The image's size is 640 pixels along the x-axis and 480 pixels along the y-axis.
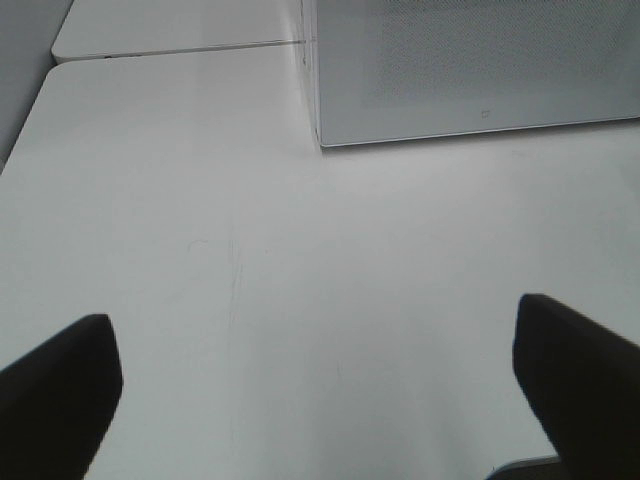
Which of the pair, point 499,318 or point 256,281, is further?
point 256,281

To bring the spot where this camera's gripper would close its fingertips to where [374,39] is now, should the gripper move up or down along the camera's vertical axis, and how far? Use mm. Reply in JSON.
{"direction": "up", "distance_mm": 187}

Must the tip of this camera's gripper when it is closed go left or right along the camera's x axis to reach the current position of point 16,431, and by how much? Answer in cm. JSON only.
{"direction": "left", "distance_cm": 5.0}

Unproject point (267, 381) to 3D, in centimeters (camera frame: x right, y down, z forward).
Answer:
(-3.8, 12.2, 37.1)

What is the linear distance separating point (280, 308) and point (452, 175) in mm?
227

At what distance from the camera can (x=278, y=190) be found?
0.501 metres

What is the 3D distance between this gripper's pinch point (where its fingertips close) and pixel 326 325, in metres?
0.284

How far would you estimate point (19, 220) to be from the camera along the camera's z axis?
48.6 cm

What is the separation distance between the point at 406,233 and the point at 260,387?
0.191 meters

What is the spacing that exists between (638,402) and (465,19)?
0.407m

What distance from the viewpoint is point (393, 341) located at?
0.388m

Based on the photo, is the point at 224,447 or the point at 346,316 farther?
the point at 346,316

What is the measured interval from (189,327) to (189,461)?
10.2cm

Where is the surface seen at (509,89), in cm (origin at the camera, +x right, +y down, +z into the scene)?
(18.8, -12.6, 48.8)

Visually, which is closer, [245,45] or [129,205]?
[129,205]

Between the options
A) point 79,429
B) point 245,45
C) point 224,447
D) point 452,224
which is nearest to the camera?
point 79,429

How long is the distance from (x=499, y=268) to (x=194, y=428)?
277 mm

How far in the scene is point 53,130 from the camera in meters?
0.577

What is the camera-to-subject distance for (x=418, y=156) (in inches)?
20.74

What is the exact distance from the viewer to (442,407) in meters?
0.354

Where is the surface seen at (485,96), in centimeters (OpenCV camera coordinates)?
(16.6, -12.1, 49.1)

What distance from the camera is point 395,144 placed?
0.539 m

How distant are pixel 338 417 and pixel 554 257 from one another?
235mm

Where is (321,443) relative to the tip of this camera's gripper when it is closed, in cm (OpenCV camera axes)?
(0.2, 12.3, 22.0)

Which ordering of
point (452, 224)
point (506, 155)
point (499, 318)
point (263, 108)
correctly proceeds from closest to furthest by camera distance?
1. point (499, 318)
2. point (452, 224)
3. point (506, 155)
4. point (263, 108)

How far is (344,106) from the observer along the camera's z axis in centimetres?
47.5

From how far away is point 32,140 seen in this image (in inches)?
22.29
